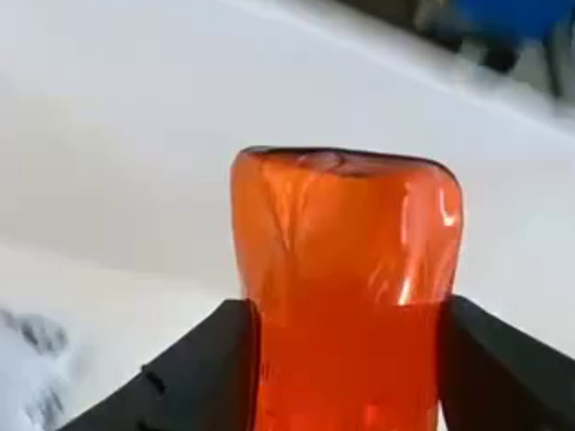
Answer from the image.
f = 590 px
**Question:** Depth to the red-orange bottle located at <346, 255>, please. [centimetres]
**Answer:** About 9.7 cm

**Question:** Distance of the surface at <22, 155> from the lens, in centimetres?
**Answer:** About 27.0 cm

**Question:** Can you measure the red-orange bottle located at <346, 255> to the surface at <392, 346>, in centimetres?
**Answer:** About 1.7 cm

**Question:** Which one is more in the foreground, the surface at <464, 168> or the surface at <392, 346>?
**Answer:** The surface at <392, 346>

